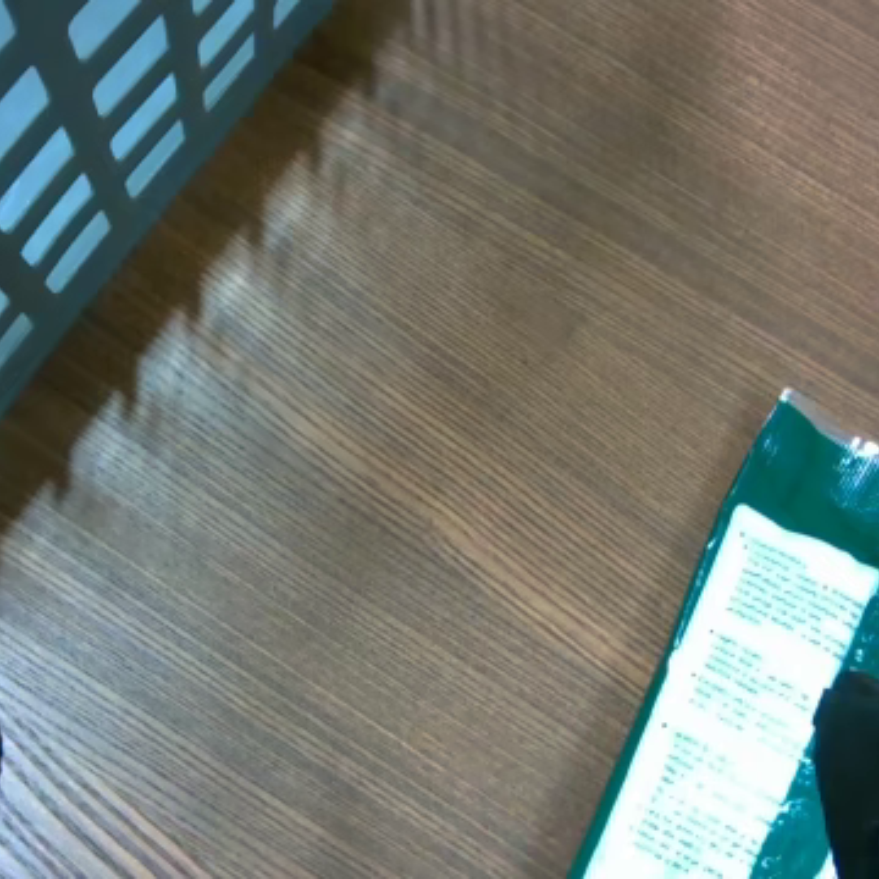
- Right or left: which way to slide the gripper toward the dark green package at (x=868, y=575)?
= right
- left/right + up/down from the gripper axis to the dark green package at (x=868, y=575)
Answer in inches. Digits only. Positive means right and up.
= [6.1, -3.4]
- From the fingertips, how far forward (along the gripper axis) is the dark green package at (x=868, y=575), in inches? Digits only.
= 5.9
